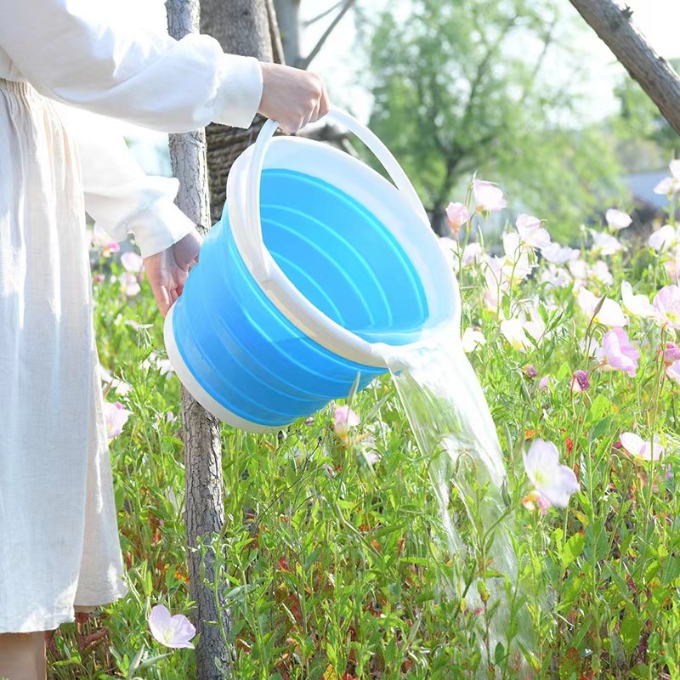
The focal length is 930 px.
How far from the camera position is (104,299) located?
10.4 ft

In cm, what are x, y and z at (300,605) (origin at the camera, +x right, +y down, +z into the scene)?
(-6, 42, 148)

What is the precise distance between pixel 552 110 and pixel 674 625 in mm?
22193

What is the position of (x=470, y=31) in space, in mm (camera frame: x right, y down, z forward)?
(2975, -7026, 21172)

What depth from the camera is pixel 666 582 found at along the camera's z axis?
1312mm

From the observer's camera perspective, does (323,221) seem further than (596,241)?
No

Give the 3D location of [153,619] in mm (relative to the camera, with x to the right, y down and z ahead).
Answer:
(-243, 363, 1207)

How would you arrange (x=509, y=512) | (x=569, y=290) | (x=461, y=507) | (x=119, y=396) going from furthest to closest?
(x=569, y=290) → (x=119, y=396) → (x=461, y=507) → (x=509, y=512)

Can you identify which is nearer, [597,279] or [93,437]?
[93,437]

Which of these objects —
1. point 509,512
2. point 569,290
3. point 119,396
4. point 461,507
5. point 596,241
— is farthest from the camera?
point 596,241

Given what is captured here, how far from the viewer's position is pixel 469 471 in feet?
4.33

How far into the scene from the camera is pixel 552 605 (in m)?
1.41

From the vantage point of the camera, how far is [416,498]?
1.59 meters

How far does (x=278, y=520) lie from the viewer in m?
1.62

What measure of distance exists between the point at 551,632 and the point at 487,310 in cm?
88

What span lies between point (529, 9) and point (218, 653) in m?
21.3

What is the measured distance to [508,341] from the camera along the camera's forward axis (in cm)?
183

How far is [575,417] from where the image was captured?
5.66ft

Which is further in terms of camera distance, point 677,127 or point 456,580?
point 677,127

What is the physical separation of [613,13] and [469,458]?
3.77 ft

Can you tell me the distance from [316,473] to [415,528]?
7.1 inches

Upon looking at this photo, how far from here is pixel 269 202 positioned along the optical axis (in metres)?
1.54

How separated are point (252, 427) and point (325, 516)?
226mm
